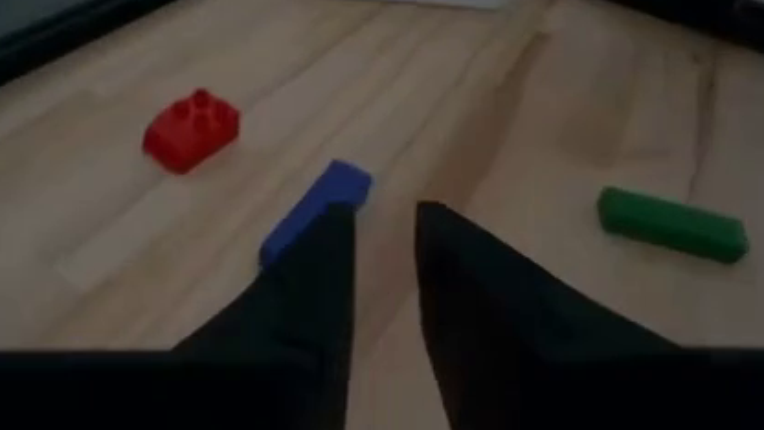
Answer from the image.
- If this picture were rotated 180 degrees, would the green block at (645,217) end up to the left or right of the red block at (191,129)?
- Left.
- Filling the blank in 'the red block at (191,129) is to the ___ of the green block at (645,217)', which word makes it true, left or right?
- Left.
